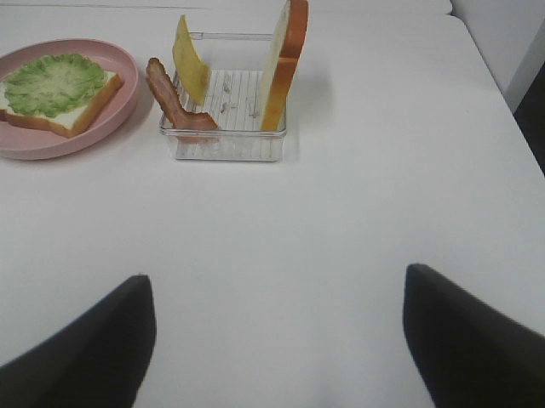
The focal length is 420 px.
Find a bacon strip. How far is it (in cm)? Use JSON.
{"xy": [162, 87], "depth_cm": 43.9}
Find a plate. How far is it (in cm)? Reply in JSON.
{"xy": [23, 144], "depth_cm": 48.6}
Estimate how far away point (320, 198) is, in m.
0.44
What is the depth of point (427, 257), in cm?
39.6
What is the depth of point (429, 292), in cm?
10.3
